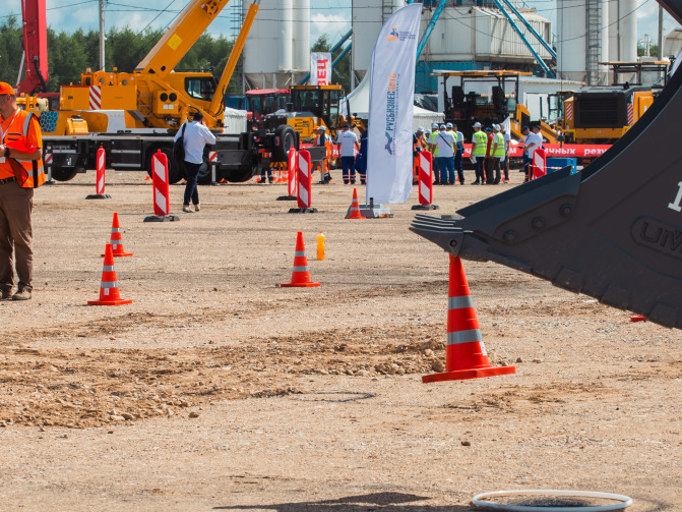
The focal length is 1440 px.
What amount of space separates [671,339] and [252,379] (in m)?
3.88

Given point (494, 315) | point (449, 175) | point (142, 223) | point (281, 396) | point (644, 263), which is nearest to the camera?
point (644, 263)

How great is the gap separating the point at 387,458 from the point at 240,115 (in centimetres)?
3770

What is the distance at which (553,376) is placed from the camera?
10499 millimetres

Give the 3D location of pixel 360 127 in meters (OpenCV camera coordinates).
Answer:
(0.73, -4.80, 54.36)

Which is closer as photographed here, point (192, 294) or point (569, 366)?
point (569, 366)

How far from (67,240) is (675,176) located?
1702cm

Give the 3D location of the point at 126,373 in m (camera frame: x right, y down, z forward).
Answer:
(-1.57, 0.86, 10.56)

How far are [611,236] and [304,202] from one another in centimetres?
2341

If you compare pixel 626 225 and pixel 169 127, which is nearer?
pixel 626 225

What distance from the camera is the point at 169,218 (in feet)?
90.9

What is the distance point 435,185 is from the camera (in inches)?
1691

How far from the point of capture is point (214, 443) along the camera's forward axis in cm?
836

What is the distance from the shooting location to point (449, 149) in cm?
3960

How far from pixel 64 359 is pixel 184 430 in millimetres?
2618

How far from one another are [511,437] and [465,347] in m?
1.85

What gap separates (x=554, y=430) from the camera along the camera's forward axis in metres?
8.66

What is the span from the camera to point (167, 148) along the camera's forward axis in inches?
1671

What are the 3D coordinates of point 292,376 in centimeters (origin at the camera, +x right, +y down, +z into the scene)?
(-36, 88, 1055)

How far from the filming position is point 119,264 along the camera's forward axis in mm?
18803

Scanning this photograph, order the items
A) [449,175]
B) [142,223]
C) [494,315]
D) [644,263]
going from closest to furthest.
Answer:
[644,263], [494,315], [142,223], [449,175]

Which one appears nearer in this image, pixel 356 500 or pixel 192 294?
pixel 356 500

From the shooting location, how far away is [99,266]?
18.6m
